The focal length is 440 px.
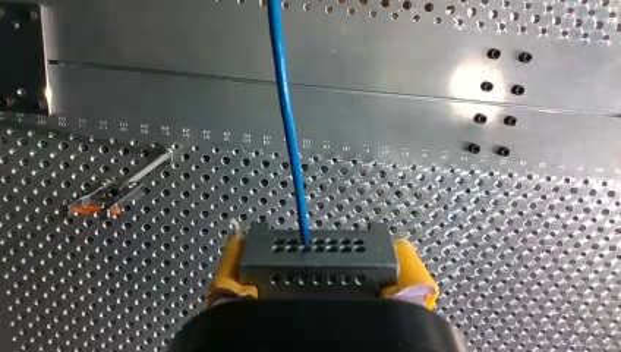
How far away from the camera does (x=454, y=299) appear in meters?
0.498

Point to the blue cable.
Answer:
(289, 125)

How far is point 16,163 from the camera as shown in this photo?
0.443 meters

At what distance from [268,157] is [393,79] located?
14.3 centimetres

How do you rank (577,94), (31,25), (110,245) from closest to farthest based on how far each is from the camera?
(31,25) → (577,94) → (110,245)

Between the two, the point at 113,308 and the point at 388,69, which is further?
the point at 113,308

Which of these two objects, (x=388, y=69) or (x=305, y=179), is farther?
(x=305, y=179)

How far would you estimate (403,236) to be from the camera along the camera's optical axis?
0.472 m

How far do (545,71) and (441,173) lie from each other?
13.5 centimetres

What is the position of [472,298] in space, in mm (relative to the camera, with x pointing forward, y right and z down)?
(495, 179, 123)

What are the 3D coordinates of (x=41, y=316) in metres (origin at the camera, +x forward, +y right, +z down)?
(0.500, -0.306, 0.144)

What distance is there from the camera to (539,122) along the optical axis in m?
0.436

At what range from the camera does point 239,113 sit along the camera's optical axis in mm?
431

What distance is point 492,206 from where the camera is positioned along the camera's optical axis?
46.2 centimetres

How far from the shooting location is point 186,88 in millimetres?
423

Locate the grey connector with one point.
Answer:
(318, 254)

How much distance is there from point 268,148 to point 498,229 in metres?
0.259

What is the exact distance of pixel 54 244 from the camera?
46.9 cm

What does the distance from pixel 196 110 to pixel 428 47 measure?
0.749 feet
